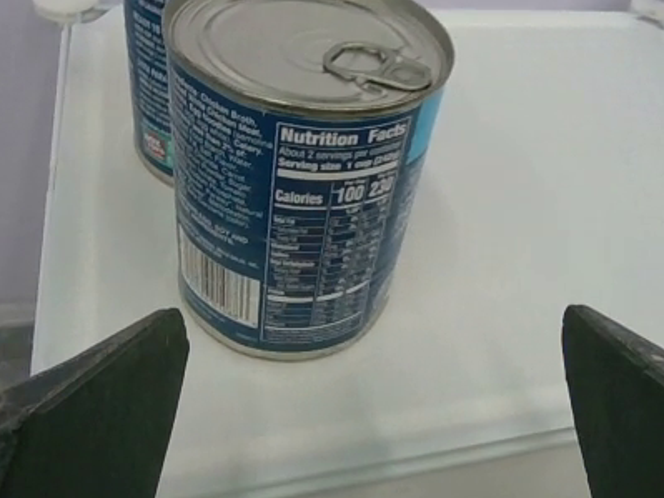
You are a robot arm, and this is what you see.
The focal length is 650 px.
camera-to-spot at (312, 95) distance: 16.8 cm
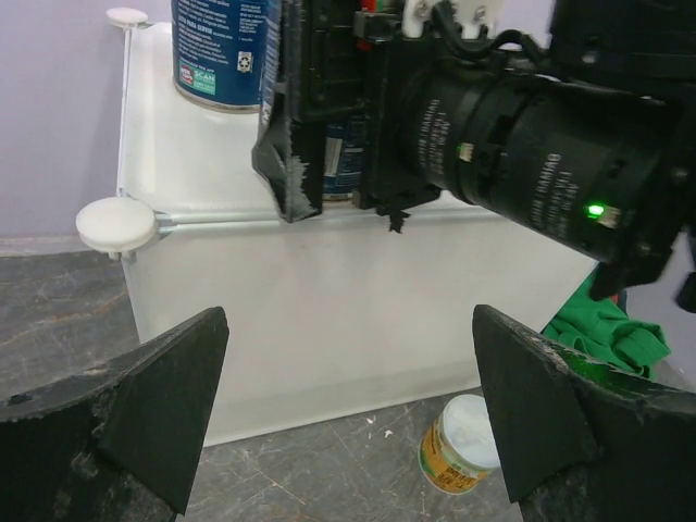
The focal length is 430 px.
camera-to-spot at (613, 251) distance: 14.2 cm
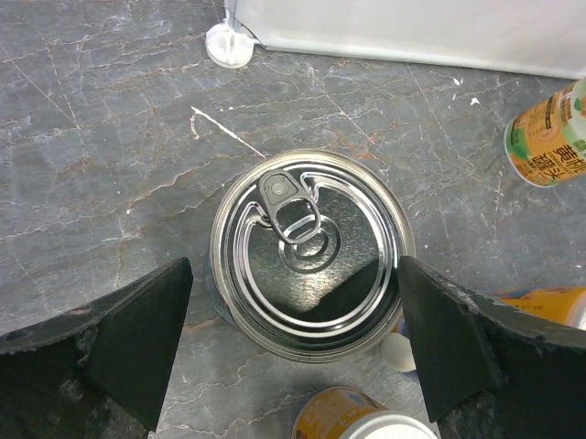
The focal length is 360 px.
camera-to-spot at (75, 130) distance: 23.0 cm
